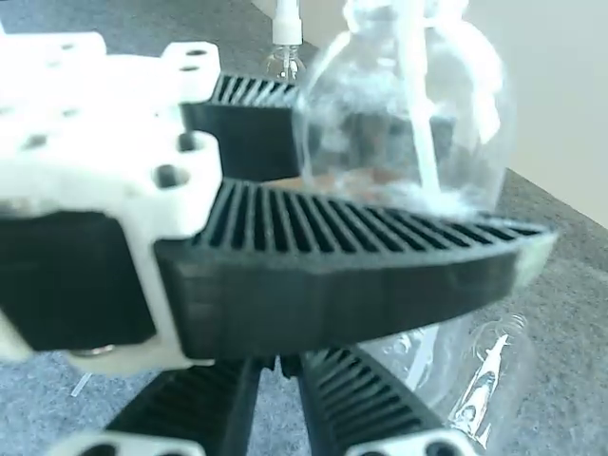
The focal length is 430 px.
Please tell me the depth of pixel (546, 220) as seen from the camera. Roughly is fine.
Approximately 43 centimeters.
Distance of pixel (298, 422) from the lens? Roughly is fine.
About 24 centimeters from the camera.
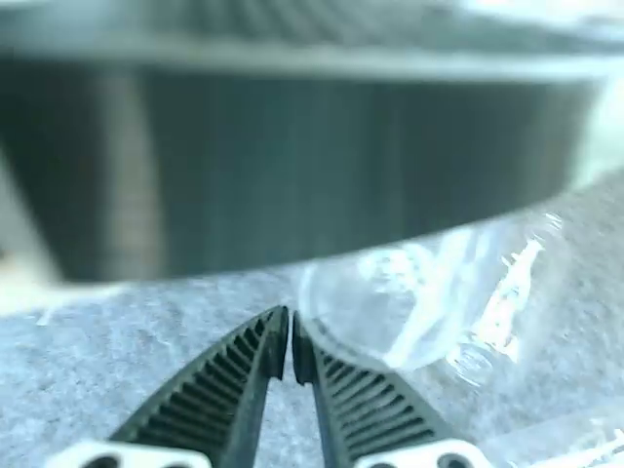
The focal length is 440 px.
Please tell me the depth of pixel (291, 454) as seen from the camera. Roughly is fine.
Approximately 19 centimeters.
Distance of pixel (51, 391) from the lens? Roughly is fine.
About 19 centimeters from the camera.
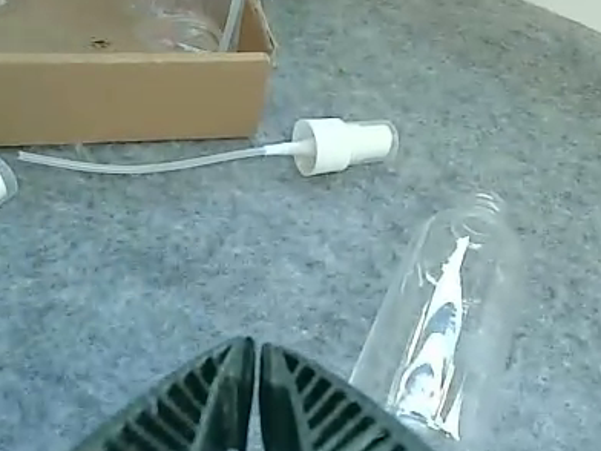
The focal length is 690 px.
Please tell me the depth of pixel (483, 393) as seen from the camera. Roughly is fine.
Approximately 23 centimeters.
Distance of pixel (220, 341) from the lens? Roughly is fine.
About 23 centimeters from the camera.
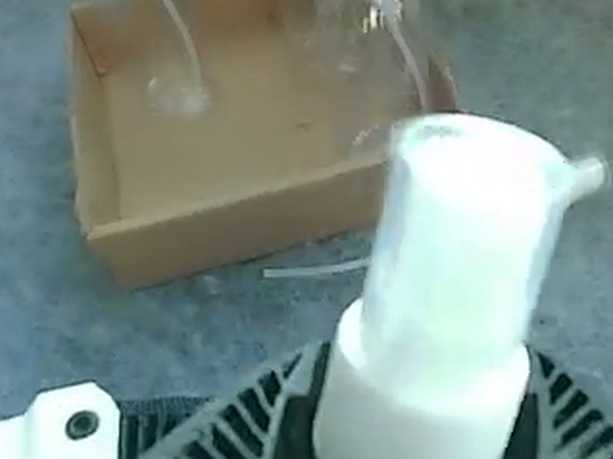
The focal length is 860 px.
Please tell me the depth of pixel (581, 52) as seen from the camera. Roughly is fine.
Approximately 40 centimeters.
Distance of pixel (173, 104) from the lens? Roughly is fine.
About 42 centimeters from the camera.
